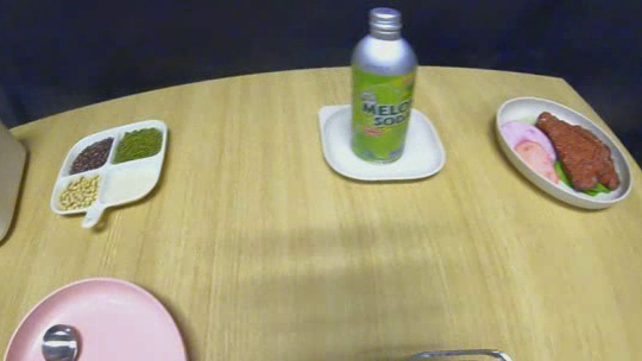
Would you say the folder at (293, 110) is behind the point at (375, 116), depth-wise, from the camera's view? I can't tell, because I don't see any folder.
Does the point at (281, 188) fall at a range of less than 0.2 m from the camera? no
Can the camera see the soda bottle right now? yes
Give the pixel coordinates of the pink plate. (125, 342)
